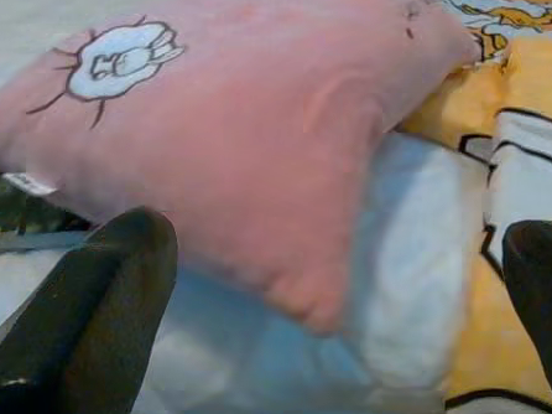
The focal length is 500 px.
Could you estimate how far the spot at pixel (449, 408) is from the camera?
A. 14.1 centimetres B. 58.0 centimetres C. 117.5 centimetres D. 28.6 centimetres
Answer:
D
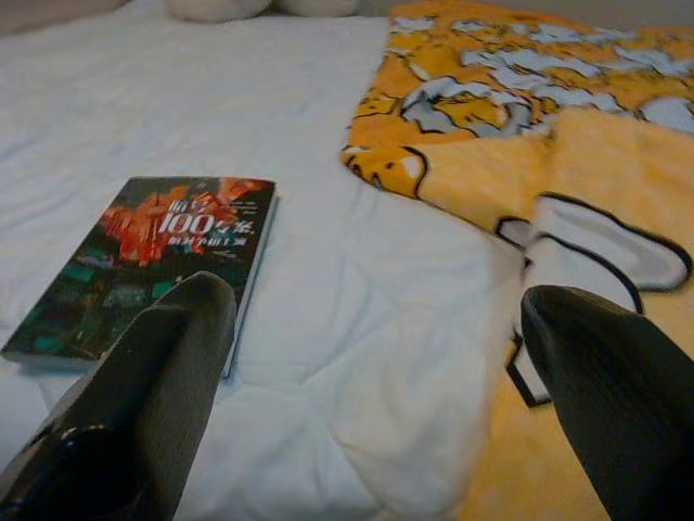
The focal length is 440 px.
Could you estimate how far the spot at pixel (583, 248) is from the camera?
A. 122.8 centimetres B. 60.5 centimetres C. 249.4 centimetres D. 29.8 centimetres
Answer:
D
